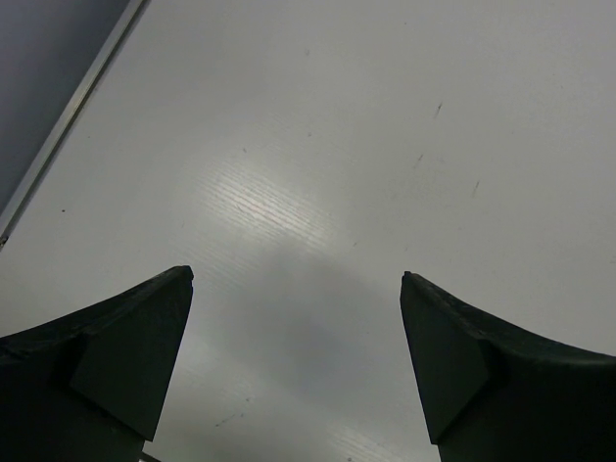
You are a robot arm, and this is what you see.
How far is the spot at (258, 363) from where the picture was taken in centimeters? 36.5 centimeters
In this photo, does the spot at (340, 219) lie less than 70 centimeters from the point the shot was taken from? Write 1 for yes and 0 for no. 1
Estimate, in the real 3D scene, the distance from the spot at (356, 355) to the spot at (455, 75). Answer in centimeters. 29.7 centimeters
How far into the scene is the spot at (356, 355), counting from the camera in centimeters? 37.1 centimeters
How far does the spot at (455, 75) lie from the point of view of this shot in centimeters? 38.8 centimeters
